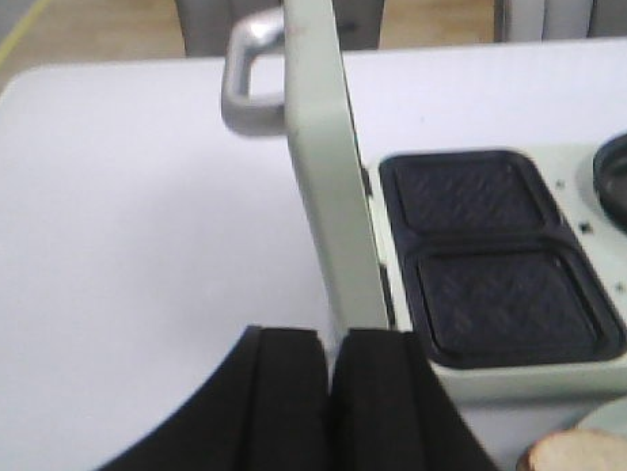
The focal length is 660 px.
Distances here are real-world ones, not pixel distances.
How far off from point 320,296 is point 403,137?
10.13 inches

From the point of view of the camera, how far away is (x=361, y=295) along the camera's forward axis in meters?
0.356

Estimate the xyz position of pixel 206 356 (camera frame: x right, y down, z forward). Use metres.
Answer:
(-0.080, 0.091, 0.507)

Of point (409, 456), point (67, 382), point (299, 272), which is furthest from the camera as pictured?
point (299, 272)

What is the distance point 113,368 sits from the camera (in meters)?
0.503

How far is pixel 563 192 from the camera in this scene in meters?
0.545

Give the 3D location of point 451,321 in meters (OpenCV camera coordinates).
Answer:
(0.093, 0.058, 0.449)

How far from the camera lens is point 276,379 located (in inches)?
3.91

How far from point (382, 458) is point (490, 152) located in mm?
545

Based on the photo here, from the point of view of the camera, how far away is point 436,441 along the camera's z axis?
85 mm

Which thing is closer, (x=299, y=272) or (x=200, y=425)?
(x=200, y=425)

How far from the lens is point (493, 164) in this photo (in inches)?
22.96

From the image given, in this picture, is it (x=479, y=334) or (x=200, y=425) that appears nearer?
(x=200, y=425)

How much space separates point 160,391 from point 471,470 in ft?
1.419

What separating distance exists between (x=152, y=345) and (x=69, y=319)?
77mm

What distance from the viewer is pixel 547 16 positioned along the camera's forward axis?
1.331 m

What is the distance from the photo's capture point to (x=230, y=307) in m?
0.545

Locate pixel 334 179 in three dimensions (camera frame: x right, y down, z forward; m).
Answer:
(0.010, -0.026, 0.311)

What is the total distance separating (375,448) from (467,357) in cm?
35.8

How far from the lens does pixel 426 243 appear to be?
0.507m

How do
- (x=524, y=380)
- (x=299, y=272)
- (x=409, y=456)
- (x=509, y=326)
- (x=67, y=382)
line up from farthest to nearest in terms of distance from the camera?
1. (x=299, y=272)
2. (x=67, y=382)
3. (x=509, y=326)
4. (x=524, y=380)
5. (x=409, y=456)

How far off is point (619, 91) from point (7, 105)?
0.739 metres

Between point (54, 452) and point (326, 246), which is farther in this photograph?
point (54, 452)
